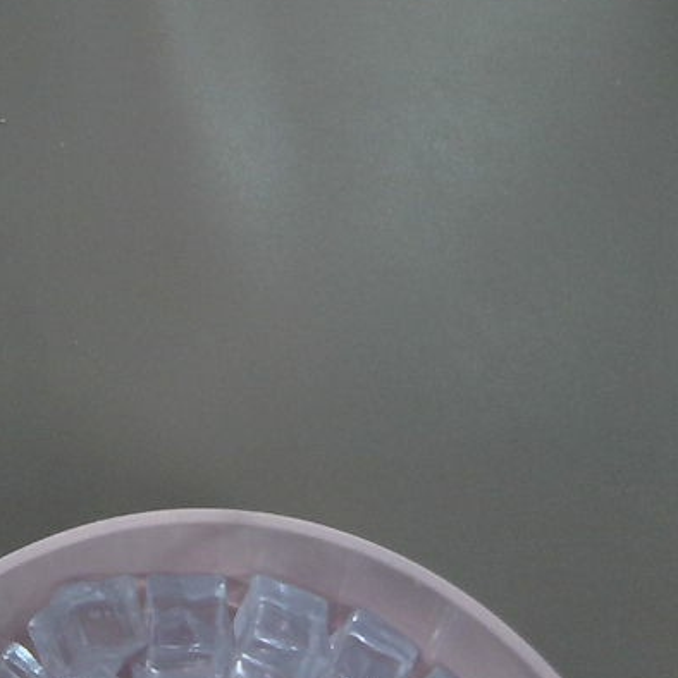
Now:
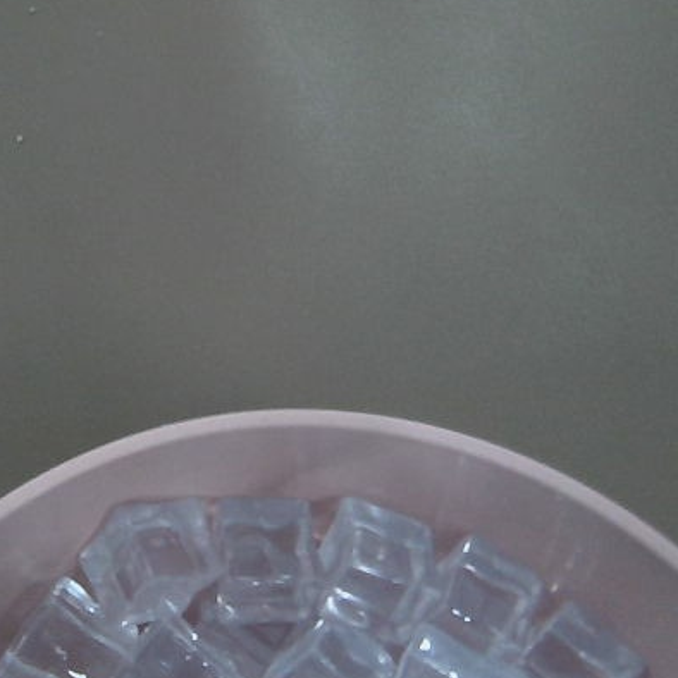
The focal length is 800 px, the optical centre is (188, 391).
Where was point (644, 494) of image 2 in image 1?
[530, 566]
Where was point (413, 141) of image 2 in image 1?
[337, 249]
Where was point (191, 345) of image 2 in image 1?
[137, 427]
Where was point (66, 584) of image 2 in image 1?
[15, 649]
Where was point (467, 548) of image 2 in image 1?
[355, 620]
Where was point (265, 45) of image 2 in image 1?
[210, 159]
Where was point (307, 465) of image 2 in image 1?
[219, 550]
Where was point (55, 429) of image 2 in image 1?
[14, 502]
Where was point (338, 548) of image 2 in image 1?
[247, 619]
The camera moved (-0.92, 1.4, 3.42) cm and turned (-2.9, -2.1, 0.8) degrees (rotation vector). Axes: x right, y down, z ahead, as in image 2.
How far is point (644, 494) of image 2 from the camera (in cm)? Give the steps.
In image 1: (530, 566)
Lens distortion: small
Corrected for the turn = (530, 566) rotated by (2.9, 2.1, -0.8) degrees = (564, 522)
Disparity in x = 564 − 644 = -80 px
Pixels from centre = 564 − 188 = 376 px
Depth = (focal length × move right − pixels from centre × move ahead) ÷ disparity = (800 × (-0.92) − 376 × 3.42) ÷ (-80) = (-736 − 1285.92) ÷ (-80) = -2021.92 ÷ (-80) = 25.3 cm
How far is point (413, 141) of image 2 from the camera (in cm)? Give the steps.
In image 1: (337, 249)
Lens distortion: small
Corrected for the turn = (337, 249) rotated by (2.9, 2.1, -0.8) degrees = (367, 203)
Disparity in y = 203 − 141 = 62 px
Pixels from centre = 203 − 391 = -188 px
Depth = (focal length × move down − pixels from centre × move ahead) ÷ disparity = (800 × 1.4 − (-188) × 3.42) ÷ 62 = (1120 − (-642.96)) ÷ 62 = 1762.96 ÷ 62 = 28.4 cm
